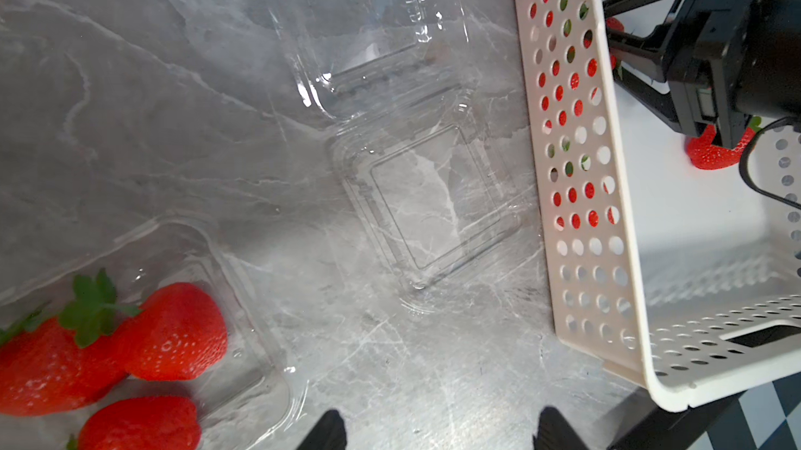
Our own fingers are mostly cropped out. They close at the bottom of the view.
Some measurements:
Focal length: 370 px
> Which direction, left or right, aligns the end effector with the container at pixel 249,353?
left
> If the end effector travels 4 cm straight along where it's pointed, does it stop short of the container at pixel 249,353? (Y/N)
Y.
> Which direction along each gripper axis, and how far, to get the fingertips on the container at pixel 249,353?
Left 10.2 cm, down 5.4 cm and forward 7.8 cm.
